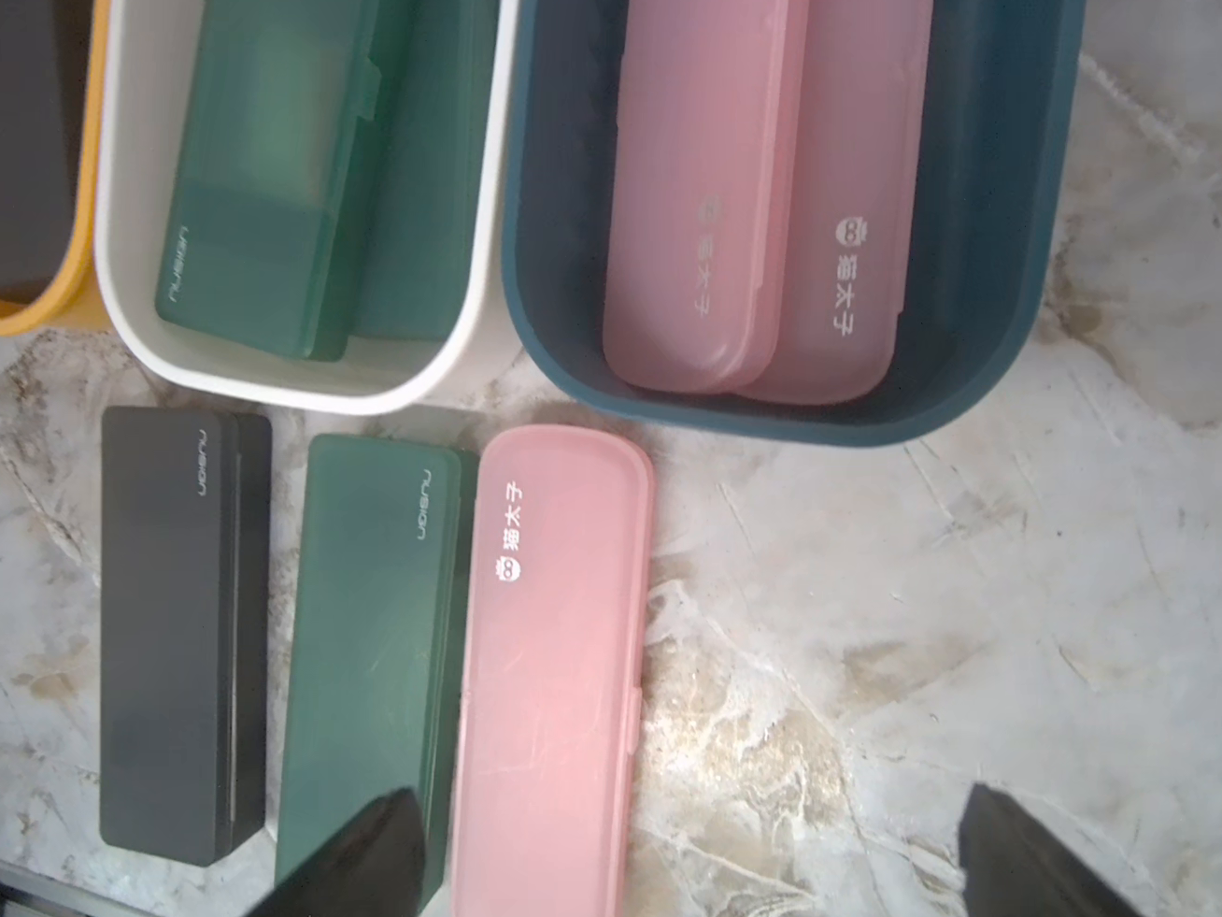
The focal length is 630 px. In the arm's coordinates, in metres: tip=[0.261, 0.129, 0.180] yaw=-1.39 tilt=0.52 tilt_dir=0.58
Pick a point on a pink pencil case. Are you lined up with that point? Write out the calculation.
Pink pencil case: at (841, 148)
Going straight down, the gripper lands at: (786, 607)
Gap right in the image ~ 0.022 m
Gap up in the image ~ 0.158 m
Image right, in the arm's axes = (cos(yaw), sin(yaw)) = (cos(-1.39), sin(-1.39)) = (0.180, -0.984)
Image up, in the arm's axes = (-sin(yaw), cos(yaw)) = (0.984, 0.180)
Move = gap right * image right + gap up * image up = 0.022 * (0.180, -0.984) + 0.158 * (0.984, 0.180) = (0.159, 0.007) m
Target = tip + move = (0.261, 0.129) + (0.159, 0.007) = (0.420, 0.136) m
Length of the move = sqrt(0.159**2 + 0.007**2) = 0.159 m
Lined up (within 0.02 m)? 0.159 >= 0.02, so no
